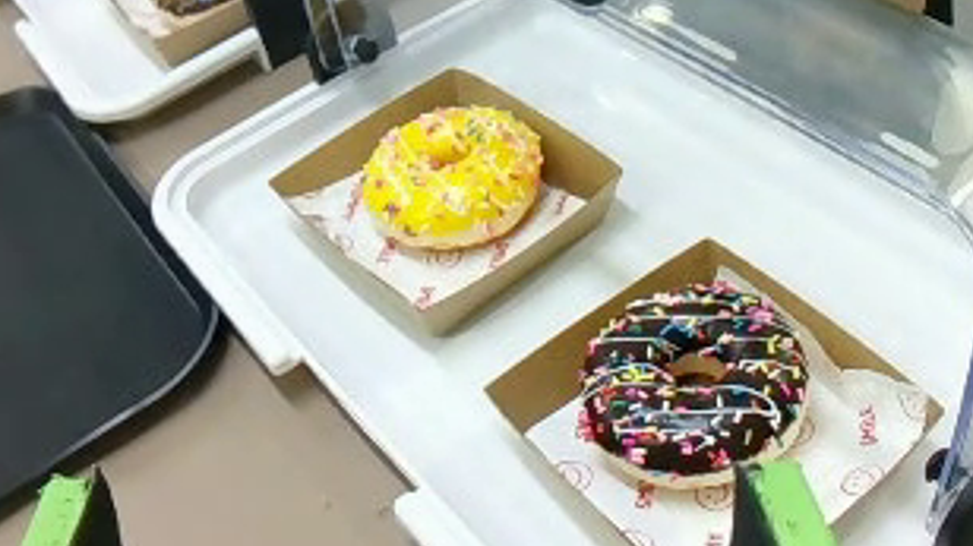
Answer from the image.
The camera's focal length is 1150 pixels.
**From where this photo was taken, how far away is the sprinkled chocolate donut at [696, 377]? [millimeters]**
440 mm

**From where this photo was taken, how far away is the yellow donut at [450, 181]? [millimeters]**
566 mm

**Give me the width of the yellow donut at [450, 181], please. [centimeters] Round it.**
9 cm

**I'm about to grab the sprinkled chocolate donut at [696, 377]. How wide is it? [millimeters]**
90 mm

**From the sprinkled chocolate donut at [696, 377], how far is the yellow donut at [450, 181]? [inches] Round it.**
7 in

